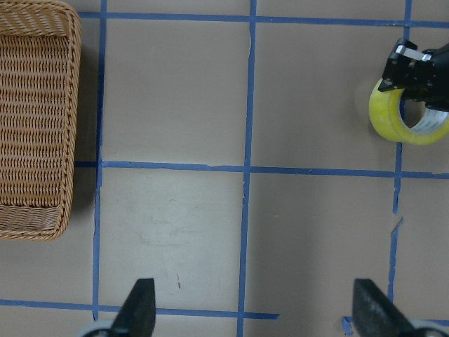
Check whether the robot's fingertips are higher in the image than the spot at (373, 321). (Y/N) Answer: Y
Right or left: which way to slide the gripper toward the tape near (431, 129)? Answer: right
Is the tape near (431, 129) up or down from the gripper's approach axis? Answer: up
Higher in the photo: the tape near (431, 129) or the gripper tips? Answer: the tape near (431, 129)
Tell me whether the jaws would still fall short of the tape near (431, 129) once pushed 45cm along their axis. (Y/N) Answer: N
